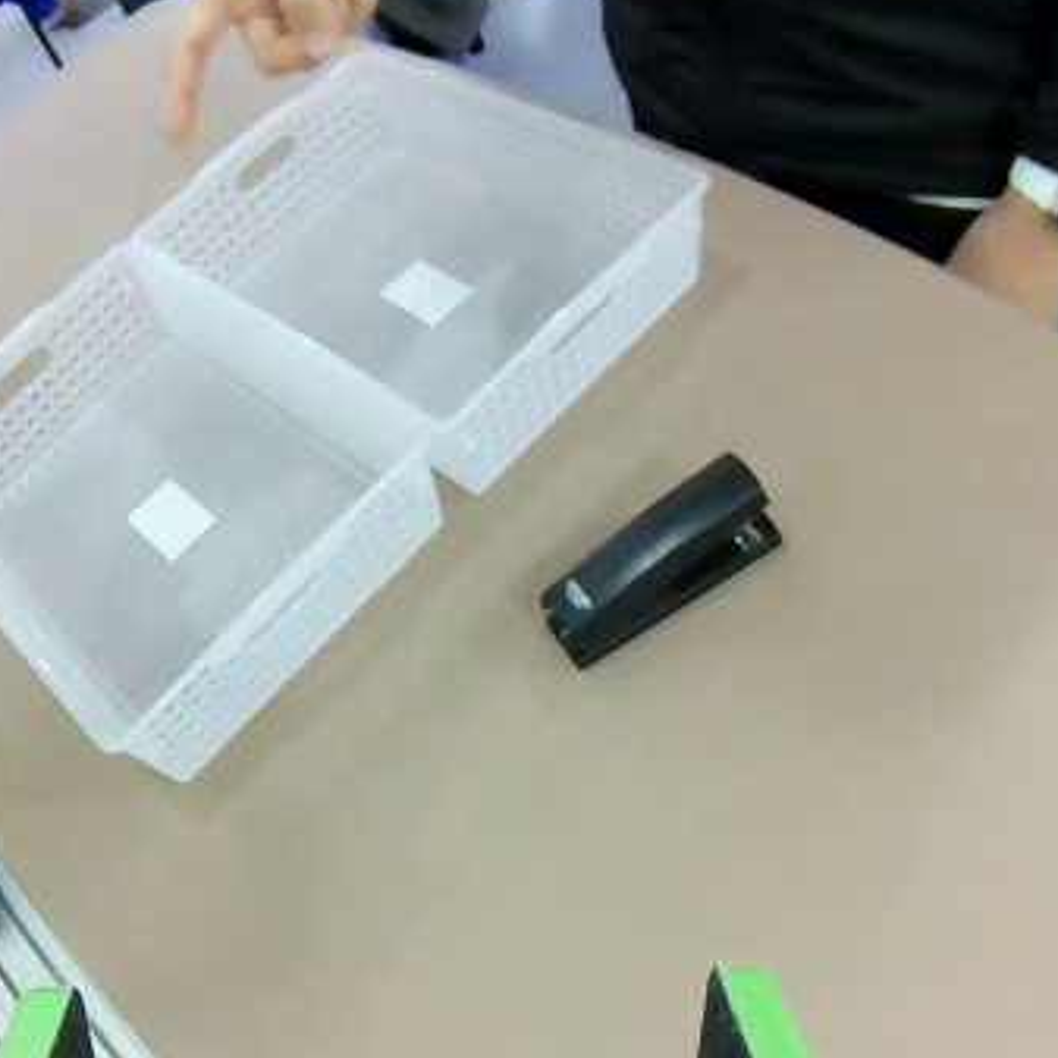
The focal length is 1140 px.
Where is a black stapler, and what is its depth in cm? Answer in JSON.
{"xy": [704, 532], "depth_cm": 49.3}
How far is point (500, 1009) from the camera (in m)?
0.473
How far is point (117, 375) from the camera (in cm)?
71.0
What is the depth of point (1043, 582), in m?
0.476
